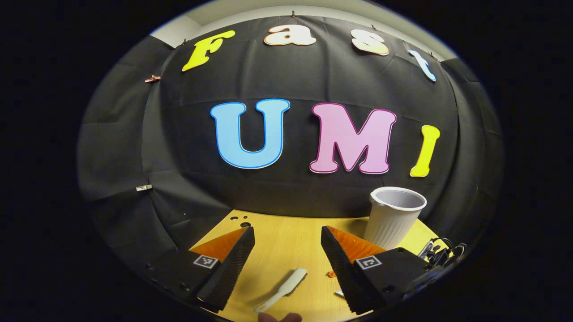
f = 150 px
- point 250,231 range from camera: 0.134 metres
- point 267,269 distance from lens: 0.345 metres
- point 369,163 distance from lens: 0.487 metres
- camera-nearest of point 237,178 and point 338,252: point 338,252
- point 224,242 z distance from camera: 0.102 metres
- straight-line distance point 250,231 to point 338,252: 0.092 metres
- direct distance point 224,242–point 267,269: 0.399 metres
